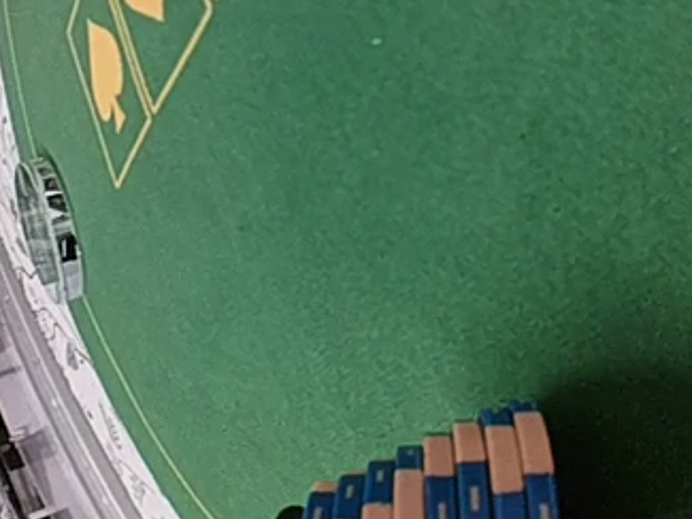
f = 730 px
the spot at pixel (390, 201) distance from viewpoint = 106mm
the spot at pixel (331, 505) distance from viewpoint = 80mm
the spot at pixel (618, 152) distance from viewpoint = 72mm
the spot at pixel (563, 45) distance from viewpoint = 73mm
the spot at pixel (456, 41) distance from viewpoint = 86mm
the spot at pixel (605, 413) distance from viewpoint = 85mm
